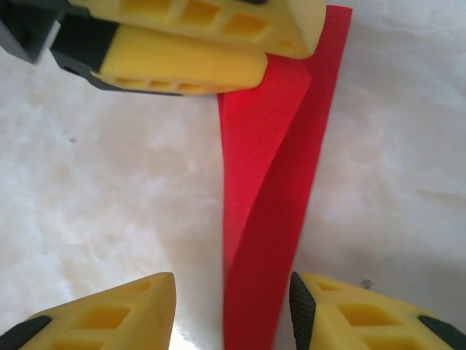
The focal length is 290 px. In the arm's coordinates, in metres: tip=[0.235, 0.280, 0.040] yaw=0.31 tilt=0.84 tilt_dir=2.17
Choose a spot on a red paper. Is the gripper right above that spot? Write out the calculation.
Red paper: at (272, 123)
Spot straight below the gripper: (250, 285)
Error right in the image: about 0.016 m
Error up in the image: about 0.056 m
Image right, in the arm's axes = (cos(yaw), sin(yaw)) = (cos(0.31), sin(0.31)) = (0.952, 0.305)
Image up, in the arm's axes = (-sin(yaw), cos(yaw)) = (-0.305, 0.952)
Move = error right * image right + error up * image up = 0.016 * (0.952, 0.305) + 0.056 * (-0.305, 0.952) = (-0.002, 0.058) m
Goal = tip + move = (0.235, 0.280) + (-0.002, 0.058) = (0.233, 0.338) m
Distance to move = sqrt((-0.002)^2 + 0.058^2) = 0.058 m
Lined up (within 0.02 m)? 0.058 >= 0.02, so no
